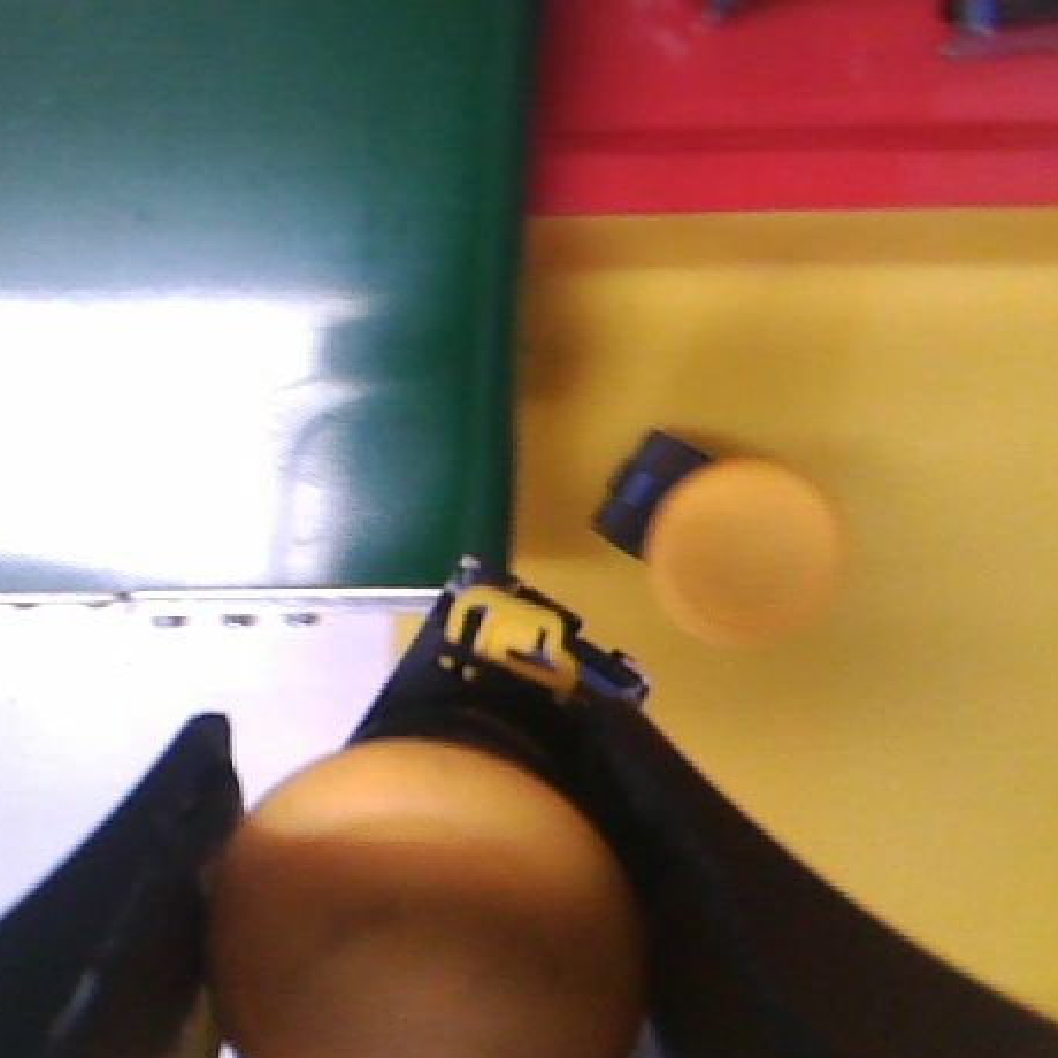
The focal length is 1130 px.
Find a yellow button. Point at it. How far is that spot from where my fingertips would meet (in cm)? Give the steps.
Where the fingertips would meet: at (428, 799), depth ≈ 11.7 cm
Yellow button: at (741, 555), depth ≈ 22.1 cm
Ahead = object depth - fingertip depth = 22.1 - 11.7 = 10.4 cm
Right of the fingertips ≈ 6.4 cm
Down from the fingertips ≈ -1.9 cm
Total distance = √(ahead² + right² + down²) = √(10.4² + 6.4² + (-1.9)²) = 12.4 cm
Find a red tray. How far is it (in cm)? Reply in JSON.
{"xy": [824, 100], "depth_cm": 28.6}
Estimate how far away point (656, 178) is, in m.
0.260
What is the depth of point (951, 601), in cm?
29.9
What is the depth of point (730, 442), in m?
0.296
